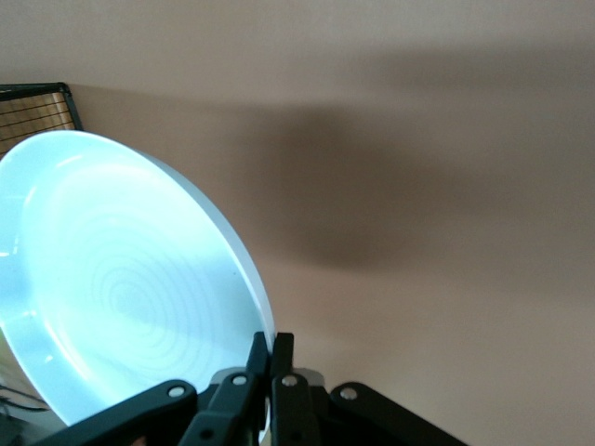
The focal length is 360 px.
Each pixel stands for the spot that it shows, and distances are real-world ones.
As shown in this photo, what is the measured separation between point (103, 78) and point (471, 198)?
44.7cm

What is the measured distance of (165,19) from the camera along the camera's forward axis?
14.79 inches

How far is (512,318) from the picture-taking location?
0.42m

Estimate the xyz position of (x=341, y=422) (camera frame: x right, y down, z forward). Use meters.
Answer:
(0.012, 0.059, 0.106)

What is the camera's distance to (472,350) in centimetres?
46.6

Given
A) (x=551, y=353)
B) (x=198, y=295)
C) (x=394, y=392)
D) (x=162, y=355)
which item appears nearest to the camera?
(x=198, y=295)

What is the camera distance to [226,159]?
436 mm

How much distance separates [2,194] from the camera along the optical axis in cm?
17.1

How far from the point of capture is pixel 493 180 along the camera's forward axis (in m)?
0.36

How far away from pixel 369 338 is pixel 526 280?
0.706 feet

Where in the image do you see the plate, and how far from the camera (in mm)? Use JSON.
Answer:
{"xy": [120, 289], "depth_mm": 183}

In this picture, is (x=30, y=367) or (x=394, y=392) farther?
(x=394, y=392)

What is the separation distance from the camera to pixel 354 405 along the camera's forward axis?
0.10 m

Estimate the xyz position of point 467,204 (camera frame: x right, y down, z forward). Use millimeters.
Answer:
(175, -21, 376)

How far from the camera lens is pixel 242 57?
0.37 metres

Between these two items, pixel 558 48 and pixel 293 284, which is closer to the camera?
pixel 558 48

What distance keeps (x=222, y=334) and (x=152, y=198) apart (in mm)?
69

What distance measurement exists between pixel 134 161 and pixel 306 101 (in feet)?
0.85
